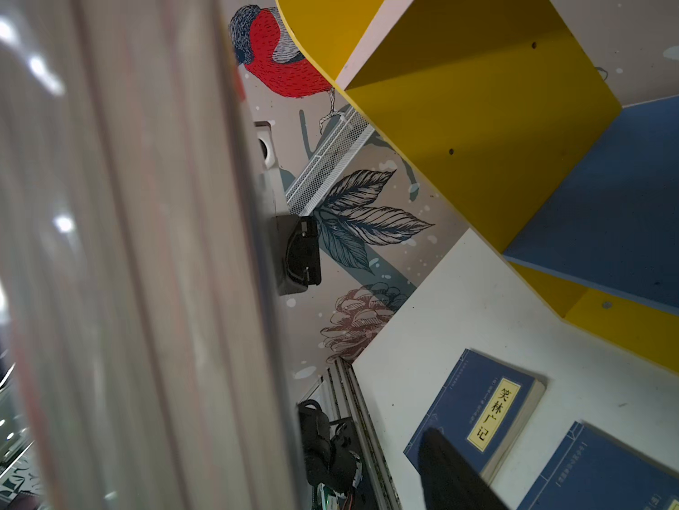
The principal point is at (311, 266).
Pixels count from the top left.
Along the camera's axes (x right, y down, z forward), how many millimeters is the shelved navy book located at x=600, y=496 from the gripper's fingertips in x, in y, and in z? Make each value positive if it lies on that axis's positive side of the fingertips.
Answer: (266, 147, 187)
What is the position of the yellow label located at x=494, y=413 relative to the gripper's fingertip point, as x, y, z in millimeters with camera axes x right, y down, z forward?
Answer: (238, 127, 305)
